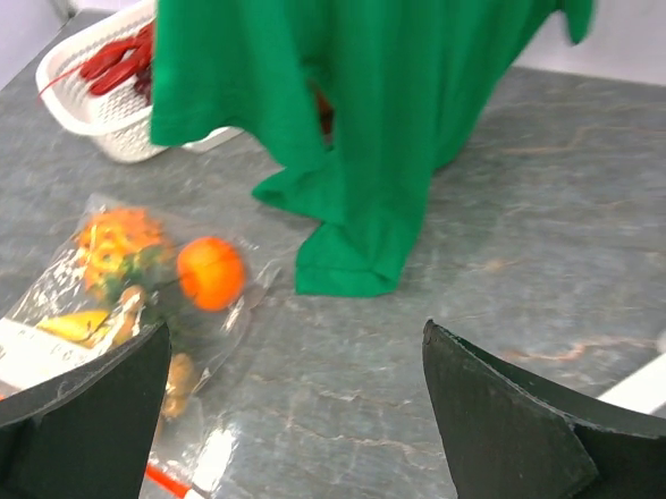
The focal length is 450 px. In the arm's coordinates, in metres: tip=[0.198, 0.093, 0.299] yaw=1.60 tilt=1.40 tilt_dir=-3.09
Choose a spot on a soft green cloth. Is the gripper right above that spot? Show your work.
Soft green cloth: pixel (407, 70)
Going straight down, the gripper lands at: (344, 460)
Offset right in the picture ≈ 0.076 m
Offset up in the picture ≈ 0.256 m
Picture right, in the arm's axes = (cos(yaw), sin(yaw)) = (cos(1.60), sin(1.60)) = (-0.029, 1.000)
Picture up, in the arm's axes = (-sin(yaw), cos(yaw)) = (-1.000, -0.029)
Move = offset right × picture right + offset up × picture up = 0.076 × (-0.029, 1.000) + 0.256 × (-1.000, -0.029) = (-0.258, 0.069) m
New position = tip + move = (0.198, 0.093) + (-0.258, 0.069) = (-0.060, 0.162) m
Distance to move = √((-0.258)² + 0.069²) = 0.267 m
Lined up (within 0.02 m)? 0.267 ≥ 0.02, so no
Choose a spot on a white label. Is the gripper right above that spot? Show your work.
White label: pixel (19, 354)
Going straight down, the gripper lands at: (344, 460)
Offset right in the picture ≈ -0.289 m
Offset up in the picture ≈ 0.086 m
Picture right, in the arm's axes = (cos(yaw), sin(yaw)) = (cos(1.60), sin(1.60)) = (-0.029, 1.000)
Picture up, in the arm's axes = (-sin(yaw), cos(yaw)) = (-1.000, -0.029)
Move = offset right × picture right + offset up × picture up = -0.289 × (-0.029, 1.000) + 0.086 × (-1.000, -0.029) = (-0.078, -0.291) m
New position = tip + move = (0.198, 0.093) + (-0.078, -0.291) = (0.120, -0.198) m
Distance to move = √((-0.078)² + (-0.291)²) = 0.301 m
Lined up (within 0.02 m)? 0.301 ≥ 0.02, so no
